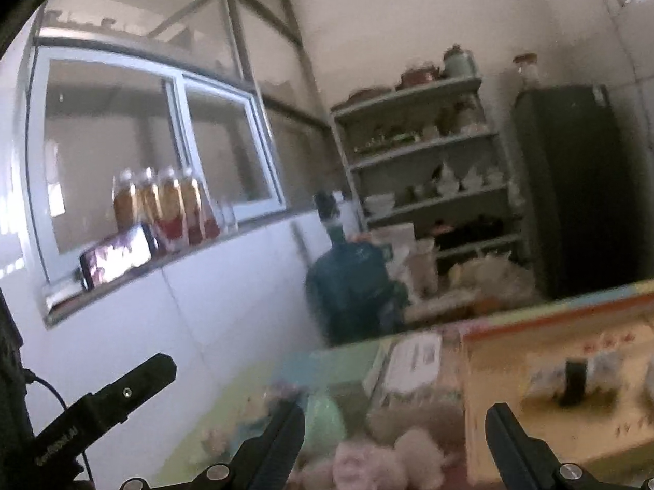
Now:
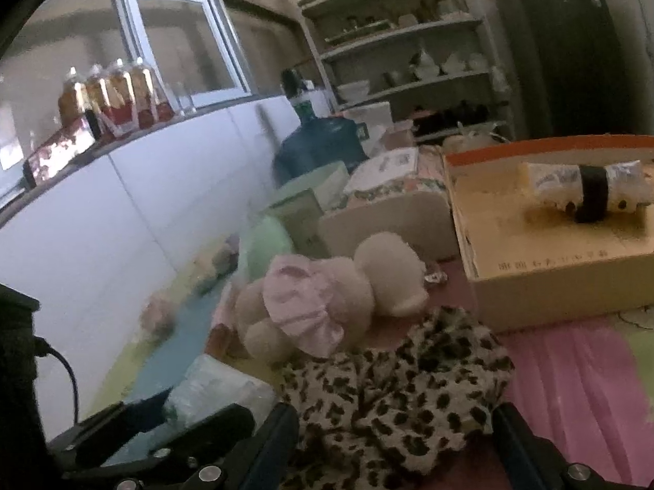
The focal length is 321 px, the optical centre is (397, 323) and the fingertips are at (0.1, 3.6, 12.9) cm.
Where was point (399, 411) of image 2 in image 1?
out of view
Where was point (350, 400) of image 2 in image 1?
out of view
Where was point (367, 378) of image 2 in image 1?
out of view
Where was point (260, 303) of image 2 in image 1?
[331, 479]
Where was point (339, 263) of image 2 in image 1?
[385, 454]
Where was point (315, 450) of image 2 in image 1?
out of view
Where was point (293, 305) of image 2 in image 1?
[355, 485]
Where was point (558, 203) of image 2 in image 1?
[545, 396]
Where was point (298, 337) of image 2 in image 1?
out of view
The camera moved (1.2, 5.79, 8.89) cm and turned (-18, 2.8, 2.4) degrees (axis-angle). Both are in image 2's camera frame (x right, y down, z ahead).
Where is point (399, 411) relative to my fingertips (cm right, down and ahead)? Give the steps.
Same point in image 1: out of view, so can't triangulate
Depth ≈ 10.6 cm
Right of the camera = (x − centre x) × depth / focal length = (399 − 397) × 10.6 / 321 = 0.1 cm
Down from the camera = (y − centre y) × depth / focal length = (411 − 323) × 10.6 / 321 = 2.9 cm
Offset = (right, down, depth) − fingertips = (0.1, 2.9, 10.6) − (0.1, 3.6, 12.9) = (0.0, -0.7, -2.3) cm
Between the fingers? maybe
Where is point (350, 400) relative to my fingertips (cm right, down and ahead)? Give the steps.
Same point in image 1: out of view, so can't triangulate
Depth ≈ 12.0 cm
Right of the camera = (x − centre x) × depth / focal length = (350 − 397) × 12.0 / 321 = -1.8 cm
Down from the camera = (y − centre y) × depth / focal length = (400 − 323) × 12.0 / 321 = 2.9 cm
Offset = (right, down, depth) − fingertips = (-1.8, 2.9, 12.0) − (0.1, 3.6, 12.9) = (-1.9, -0.7, -0.9) cm
Between the fingers? yes
